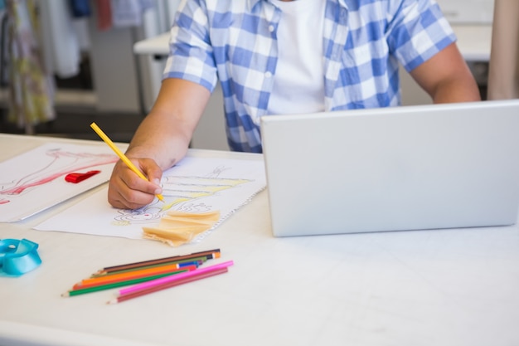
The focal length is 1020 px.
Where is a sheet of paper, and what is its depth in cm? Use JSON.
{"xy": [177, 192], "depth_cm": 156.1}
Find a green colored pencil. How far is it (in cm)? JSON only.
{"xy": [116, 285], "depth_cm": 128.3}
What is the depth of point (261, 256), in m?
1.332
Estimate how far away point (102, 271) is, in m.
1.315
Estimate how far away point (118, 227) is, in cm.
145.4
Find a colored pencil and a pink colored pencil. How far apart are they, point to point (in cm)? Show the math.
Colored pencil: at (133, 275), depth: about 129.0 cm
Pink colored pencil: at (167, 285), depth: about 127.0 cm
Offset across the image: about 4.7 cm
Depth offset = 129.0 - 127.0 = 2.0 cm
Total distance = sqrt(offset across the image^2 + depth offset^2) = sqrt(4.7^2 + 2.0^2) = 5.1 cm
